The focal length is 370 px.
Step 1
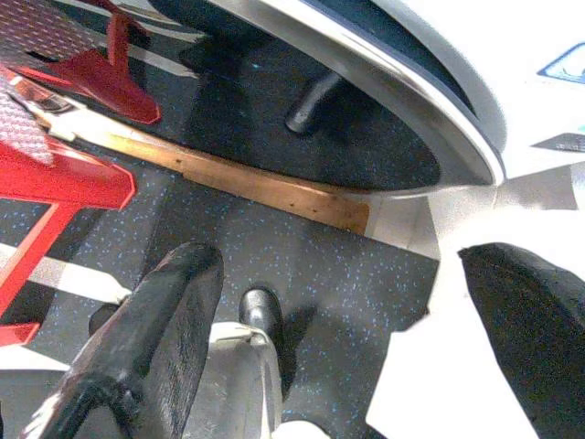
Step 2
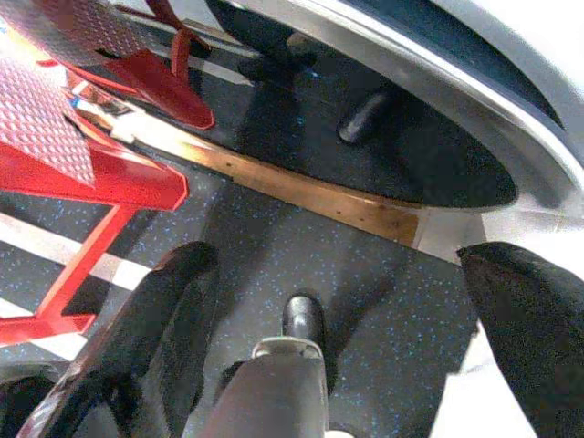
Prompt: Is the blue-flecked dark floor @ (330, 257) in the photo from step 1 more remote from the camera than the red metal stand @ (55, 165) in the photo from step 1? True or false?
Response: true

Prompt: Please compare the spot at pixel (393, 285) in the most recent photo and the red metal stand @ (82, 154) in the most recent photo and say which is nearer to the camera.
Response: The red metal stand @ (82, 154) in the most recent photo, it seems.

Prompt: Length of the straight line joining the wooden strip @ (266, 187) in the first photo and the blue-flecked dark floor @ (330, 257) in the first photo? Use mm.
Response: Approximately 173 mm.

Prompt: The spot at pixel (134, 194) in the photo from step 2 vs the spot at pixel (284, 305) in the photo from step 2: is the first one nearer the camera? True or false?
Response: true

